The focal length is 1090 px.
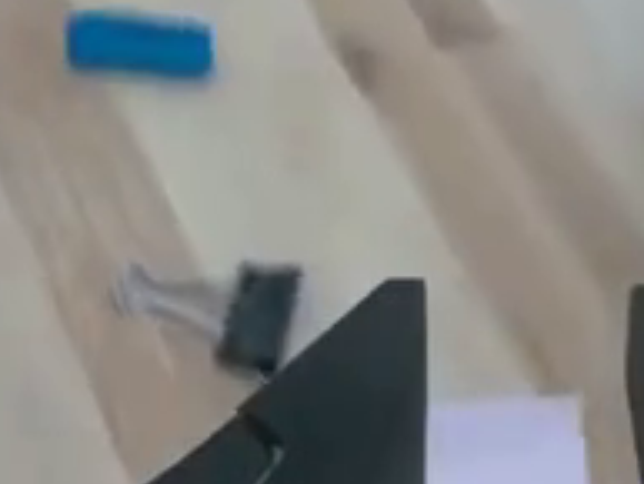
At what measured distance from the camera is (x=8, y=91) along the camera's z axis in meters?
0.364

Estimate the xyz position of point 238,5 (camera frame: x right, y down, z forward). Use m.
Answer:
(-0.031, -0.091, 0.412)

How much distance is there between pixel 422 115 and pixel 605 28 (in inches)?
4.54

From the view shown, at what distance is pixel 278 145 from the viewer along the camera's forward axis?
0.385 m

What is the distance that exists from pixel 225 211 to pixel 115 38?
0.242ft

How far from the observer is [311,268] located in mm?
365

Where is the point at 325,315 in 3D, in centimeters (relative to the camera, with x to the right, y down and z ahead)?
(0.2, 2.3, 35.8)

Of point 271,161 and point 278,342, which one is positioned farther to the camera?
point 271,161

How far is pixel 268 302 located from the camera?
0.346 metres

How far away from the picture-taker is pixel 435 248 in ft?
1.259

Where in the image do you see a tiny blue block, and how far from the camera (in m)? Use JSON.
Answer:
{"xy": [141, 48], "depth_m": 0.381}

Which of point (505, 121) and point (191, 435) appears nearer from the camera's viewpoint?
point (191, 435)

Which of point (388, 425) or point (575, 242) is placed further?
point (575, 242)

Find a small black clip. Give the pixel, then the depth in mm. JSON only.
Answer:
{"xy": [241, 312], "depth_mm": 343}

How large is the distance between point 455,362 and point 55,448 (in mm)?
129

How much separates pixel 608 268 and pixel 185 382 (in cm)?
16.6

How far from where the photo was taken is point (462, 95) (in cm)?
42.3

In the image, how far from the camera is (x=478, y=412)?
1.132ft

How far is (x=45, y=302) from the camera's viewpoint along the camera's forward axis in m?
0.334
